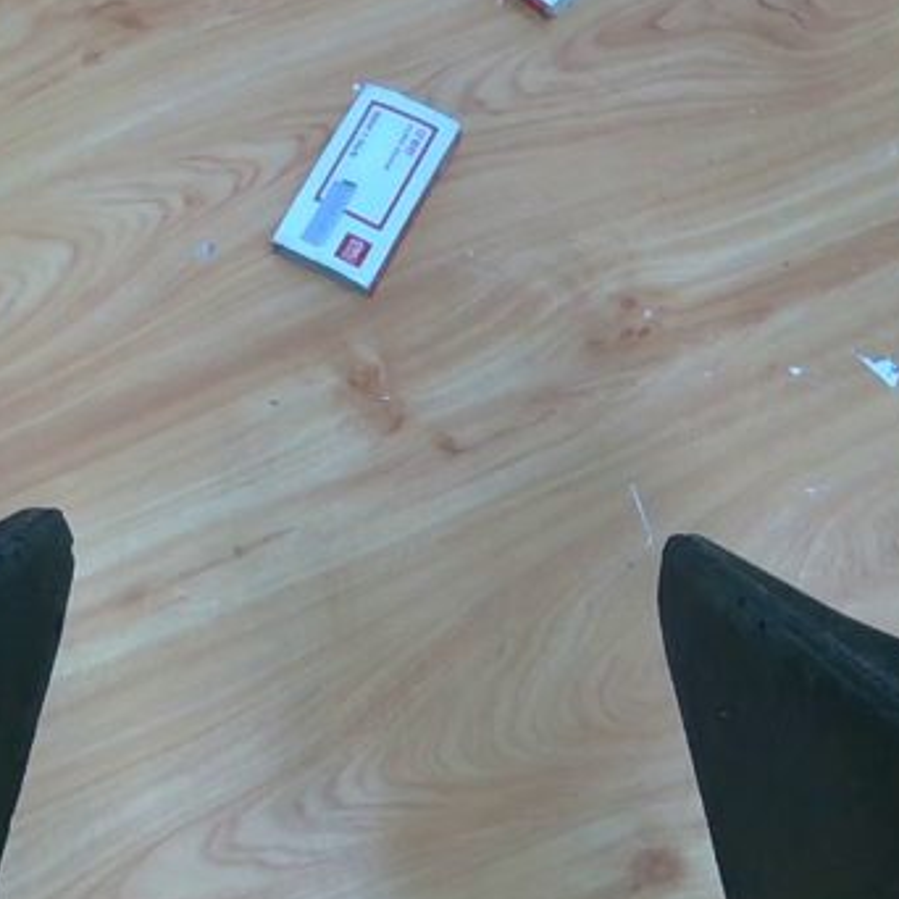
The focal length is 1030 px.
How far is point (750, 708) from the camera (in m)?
0.112
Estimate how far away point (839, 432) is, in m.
0.330
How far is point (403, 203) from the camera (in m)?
0.350
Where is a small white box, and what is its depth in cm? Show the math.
Position in the image: (350, 216)
Edges: (319, 269), (415, 100)
Apparent size = sqrt((415 - 319)**2 + (269 - 100)**2) = 194 px
Physical size ~ 7.0 cm
Distance from the camera = focal length * physical size / apparent size = 1030 * 7.0 / 194 = 37.2 cm
